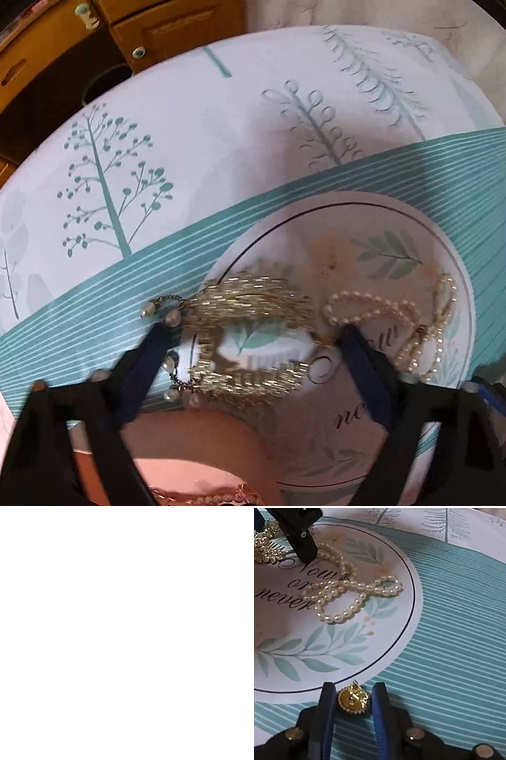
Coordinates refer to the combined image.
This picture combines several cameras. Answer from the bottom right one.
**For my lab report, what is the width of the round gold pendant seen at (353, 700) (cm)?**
Somewhere near 1.9 centimeters.

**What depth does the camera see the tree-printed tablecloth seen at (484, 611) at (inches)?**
6.6 inches from the camera.

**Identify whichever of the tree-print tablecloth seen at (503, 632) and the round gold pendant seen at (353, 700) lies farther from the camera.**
The more distant is the tree-print tablecloth.

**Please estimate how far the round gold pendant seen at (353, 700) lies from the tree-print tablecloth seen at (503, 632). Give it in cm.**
About 12.9 centimeters.

